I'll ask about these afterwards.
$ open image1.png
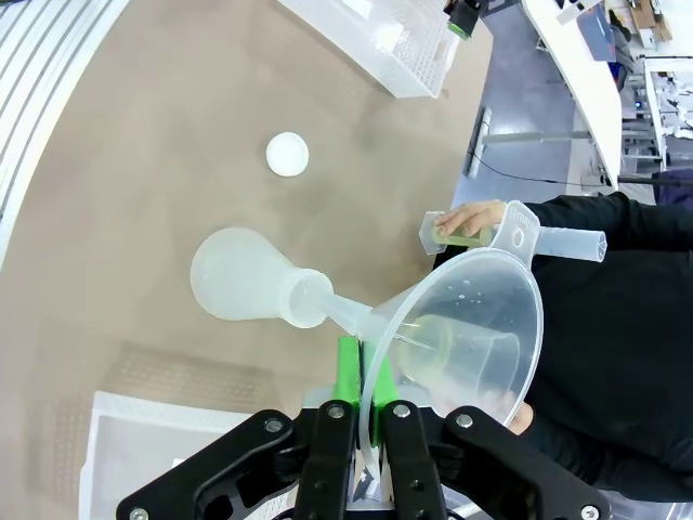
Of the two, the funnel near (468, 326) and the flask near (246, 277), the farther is the flask.
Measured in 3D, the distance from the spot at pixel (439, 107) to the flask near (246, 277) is 47.8 centimeters.
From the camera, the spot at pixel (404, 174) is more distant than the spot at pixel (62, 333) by 27.8 centimeters.
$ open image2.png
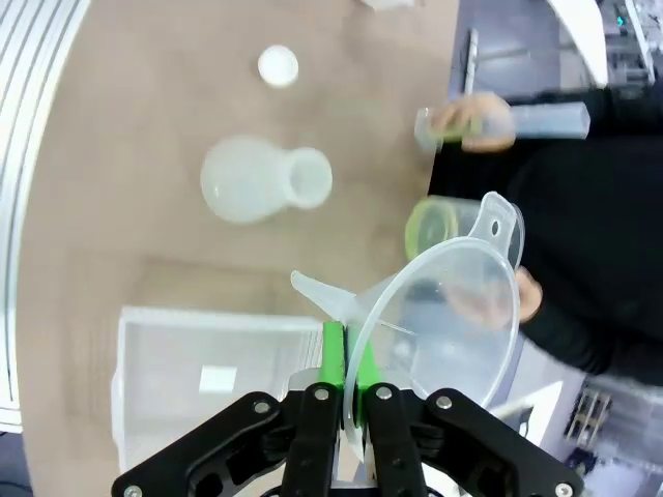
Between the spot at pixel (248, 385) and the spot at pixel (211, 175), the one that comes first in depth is the spot at pixel (211, 175).
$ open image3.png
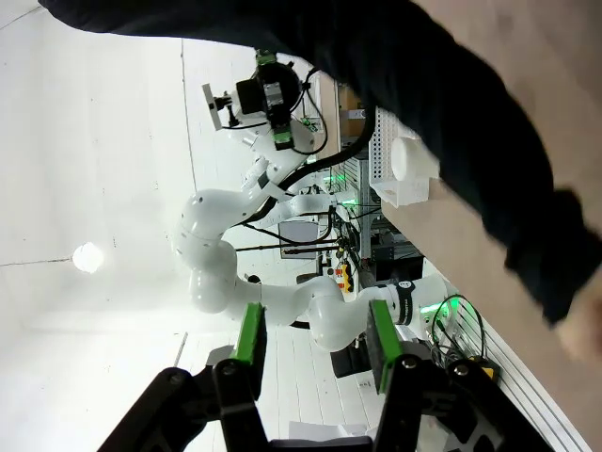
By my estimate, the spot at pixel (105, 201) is 442.1 centimeters from the camera.
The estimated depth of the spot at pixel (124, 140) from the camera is 416.1 centimeters.
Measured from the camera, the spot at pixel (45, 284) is 410.6 centimeters away.
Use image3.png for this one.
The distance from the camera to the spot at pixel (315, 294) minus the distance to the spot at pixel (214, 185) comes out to -357.7 centimeters.
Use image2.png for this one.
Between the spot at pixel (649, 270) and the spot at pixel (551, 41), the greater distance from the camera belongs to the spot at pixel (551, 41).
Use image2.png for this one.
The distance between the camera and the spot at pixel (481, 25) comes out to 201.8 centimeters.
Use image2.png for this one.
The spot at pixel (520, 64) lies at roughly 242.5 centimeters from the camera.
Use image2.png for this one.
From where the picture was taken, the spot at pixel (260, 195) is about 46.9 centimeters away.
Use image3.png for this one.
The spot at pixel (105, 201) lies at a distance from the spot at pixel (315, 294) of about 460.6 centimeters.
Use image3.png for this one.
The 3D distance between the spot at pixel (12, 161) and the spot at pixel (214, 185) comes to 309.2 centimeters.
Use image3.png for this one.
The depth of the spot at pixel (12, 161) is 349.1 centimeters.
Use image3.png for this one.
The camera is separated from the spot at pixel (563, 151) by 29.5 centimeters.
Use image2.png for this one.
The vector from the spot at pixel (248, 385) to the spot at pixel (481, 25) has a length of 251.9 centimeters.
